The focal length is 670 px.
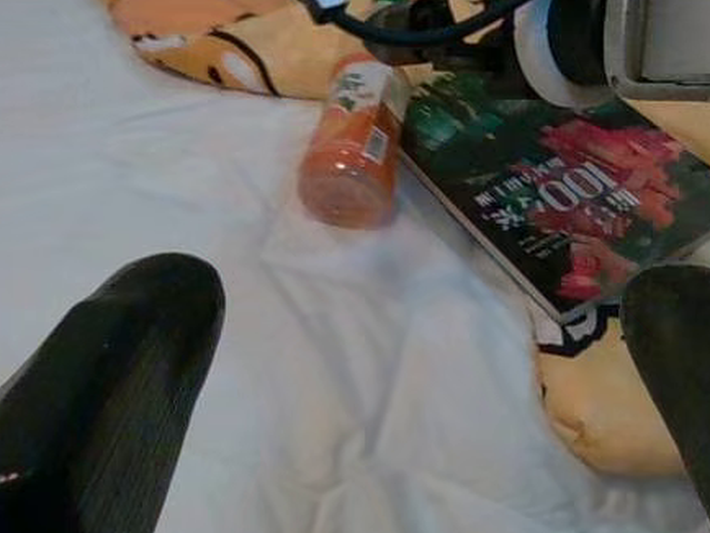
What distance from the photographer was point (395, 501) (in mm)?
288

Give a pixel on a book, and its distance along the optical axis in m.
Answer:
(561, 182), 0.378 m

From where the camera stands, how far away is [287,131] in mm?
449

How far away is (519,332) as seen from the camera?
334mm

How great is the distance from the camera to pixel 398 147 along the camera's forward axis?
1.353 ft

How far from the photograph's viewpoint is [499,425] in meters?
0.31

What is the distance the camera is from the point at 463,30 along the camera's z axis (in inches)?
9.10

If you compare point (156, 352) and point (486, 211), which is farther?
point (486, 211)

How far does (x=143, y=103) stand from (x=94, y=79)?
0.178ft

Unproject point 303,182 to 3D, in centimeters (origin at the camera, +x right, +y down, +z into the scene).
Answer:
(-2.8, -4.6, 36.4)

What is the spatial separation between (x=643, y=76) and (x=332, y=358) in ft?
0.62

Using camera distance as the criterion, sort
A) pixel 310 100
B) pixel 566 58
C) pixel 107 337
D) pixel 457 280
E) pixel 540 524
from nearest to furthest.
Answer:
pixel 107 337 < pixel 566 58 < pixel 540 524 < pixel 457 280 < pixel 310 100

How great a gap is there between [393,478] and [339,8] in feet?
0.64

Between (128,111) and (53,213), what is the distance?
4.19 inches

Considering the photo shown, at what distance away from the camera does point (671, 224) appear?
35.3 centimetres

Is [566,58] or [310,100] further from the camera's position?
[310,100]

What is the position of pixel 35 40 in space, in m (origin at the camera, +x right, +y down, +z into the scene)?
(-0.259, -0.184, 0.533)

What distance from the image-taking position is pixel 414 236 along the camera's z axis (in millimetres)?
377
